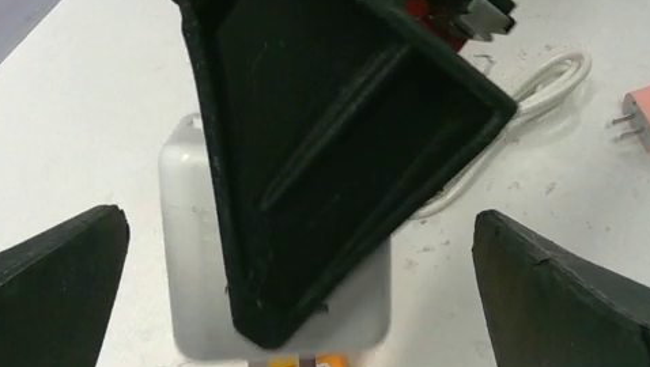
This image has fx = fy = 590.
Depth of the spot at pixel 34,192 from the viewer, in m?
Approximately 0.523 meters.
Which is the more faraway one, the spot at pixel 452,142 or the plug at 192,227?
The plug at 192,227.
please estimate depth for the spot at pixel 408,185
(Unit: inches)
Approximately 4.6 inches.
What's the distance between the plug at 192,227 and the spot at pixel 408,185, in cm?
Approximately 5.2 centimeters.
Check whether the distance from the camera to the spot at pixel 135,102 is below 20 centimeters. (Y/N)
N.
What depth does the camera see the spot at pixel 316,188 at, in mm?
Approximately 120 millimeters.
